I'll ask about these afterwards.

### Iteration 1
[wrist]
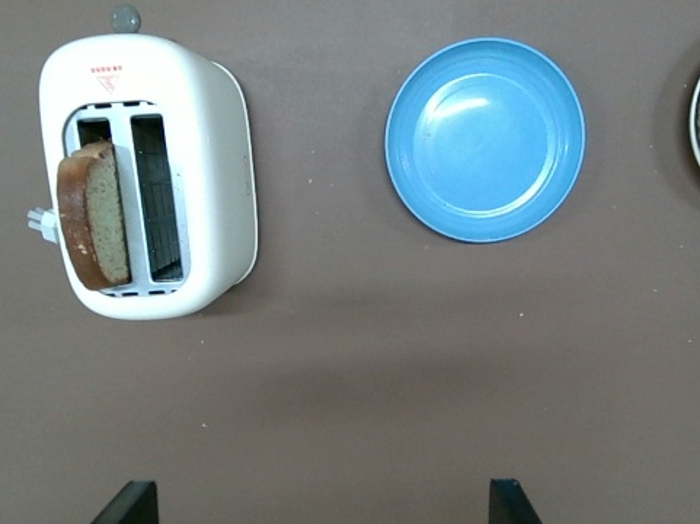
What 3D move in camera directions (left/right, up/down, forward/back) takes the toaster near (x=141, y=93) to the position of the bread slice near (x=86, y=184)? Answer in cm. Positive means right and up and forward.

-2.6, -7.3, -3.1


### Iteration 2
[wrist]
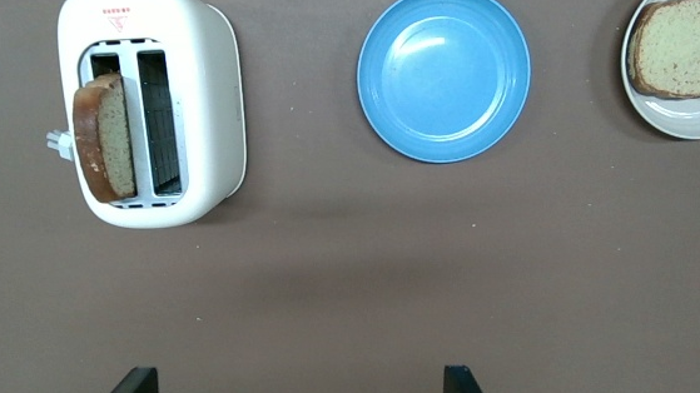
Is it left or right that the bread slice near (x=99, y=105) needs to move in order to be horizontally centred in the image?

right

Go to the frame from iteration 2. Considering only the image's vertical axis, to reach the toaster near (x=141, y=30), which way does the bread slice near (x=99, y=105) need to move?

up

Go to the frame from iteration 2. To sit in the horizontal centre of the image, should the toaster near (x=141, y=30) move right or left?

right

